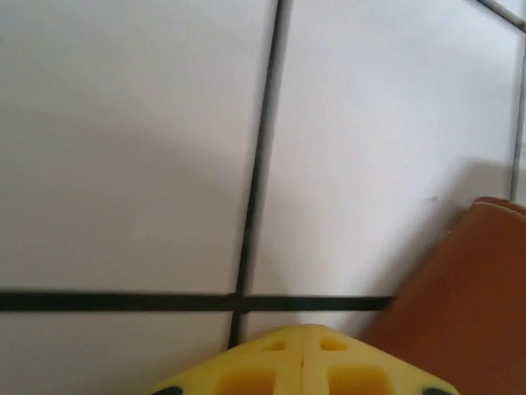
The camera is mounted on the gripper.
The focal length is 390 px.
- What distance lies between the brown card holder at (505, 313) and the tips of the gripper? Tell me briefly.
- Right now, the brown card holder at (505, 313) is 52 mm from the gripper tips.
